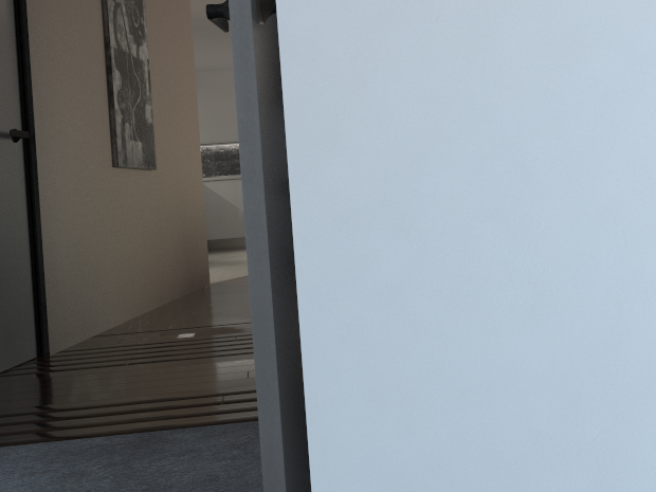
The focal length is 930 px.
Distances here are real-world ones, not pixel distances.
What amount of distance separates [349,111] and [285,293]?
81 cm

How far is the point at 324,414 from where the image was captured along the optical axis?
107cm

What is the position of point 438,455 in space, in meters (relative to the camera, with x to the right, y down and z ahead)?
(0.12, 0.23, 1.06)

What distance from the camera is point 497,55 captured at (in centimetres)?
103

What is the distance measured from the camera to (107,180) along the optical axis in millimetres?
5062

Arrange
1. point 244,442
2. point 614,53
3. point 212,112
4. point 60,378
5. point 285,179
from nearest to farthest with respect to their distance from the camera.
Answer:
1. point 614,53
2. point 285,179
3. point 244,442
4. point 60,378
5. point 212,112

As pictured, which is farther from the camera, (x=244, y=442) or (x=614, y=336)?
(x=244, y=442)

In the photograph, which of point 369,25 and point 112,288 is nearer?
point 369,25

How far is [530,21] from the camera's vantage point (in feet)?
3.36

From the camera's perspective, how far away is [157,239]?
19.5ft

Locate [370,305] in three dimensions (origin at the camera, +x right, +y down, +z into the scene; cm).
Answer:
(5, 7, 106)

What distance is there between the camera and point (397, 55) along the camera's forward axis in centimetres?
104

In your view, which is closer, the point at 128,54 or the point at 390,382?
the point at 390,382

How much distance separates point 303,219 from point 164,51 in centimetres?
559

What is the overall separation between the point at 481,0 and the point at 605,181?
0.25m

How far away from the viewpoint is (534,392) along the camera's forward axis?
1049 mm

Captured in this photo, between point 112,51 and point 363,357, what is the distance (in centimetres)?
446

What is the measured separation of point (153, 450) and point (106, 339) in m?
2.28

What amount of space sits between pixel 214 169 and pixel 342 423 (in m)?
12.5

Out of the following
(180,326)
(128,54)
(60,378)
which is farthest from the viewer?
(128,54)

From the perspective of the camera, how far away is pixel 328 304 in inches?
41.9

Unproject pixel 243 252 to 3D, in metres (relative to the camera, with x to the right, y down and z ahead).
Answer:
(-1.05, 0.07, 11.74)

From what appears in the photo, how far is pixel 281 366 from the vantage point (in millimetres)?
1728
